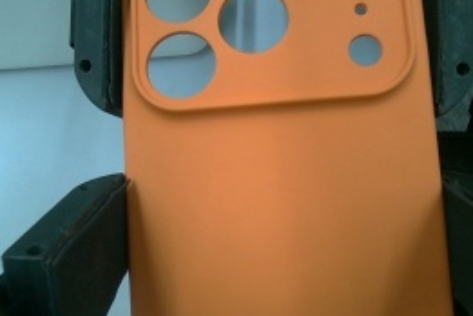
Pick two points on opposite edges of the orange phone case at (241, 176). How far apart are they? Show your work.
Physical size ≈ 6.7 cm
Endpoints: (130, 181), (438, 168)
Size in the image = √((438 - 130)² + (181 - 168)²) = 308 px
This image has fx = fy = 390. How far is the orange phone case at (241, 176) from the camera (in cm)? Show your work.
Depth = focal length · physical size / size in the image = 390 · 6.7 / 308 = 8.5 cm
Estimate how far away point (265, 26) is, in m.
0.277
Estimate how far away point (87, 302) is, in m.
0.066
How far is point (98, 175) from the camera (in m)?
0.236
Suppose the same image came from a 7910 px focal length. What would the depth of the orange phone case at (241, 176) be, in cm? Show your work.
Depth = focal length · physical size / size in the image = 7910 · 6.7 / 308 = 172.1 cm
